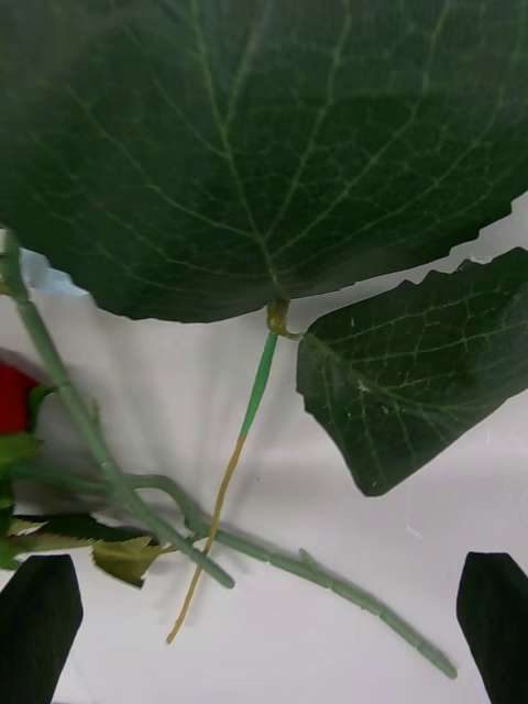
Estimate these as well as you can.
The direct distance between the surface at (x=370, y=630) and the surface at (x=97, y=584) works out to 146 millimetres.
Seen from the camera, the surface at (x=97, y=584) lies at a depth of 232 millimetres.
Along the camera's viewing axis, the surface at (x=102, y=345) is 164 millimetres out.
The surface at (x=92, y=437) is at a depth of 183 millimetres.
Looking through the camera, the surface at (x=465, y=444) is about 164 millimetres away.
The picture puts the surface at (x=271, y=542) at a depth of 200 millimetres.
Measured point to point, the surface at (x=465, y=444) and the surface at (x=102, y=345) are 143 millimetres apart.
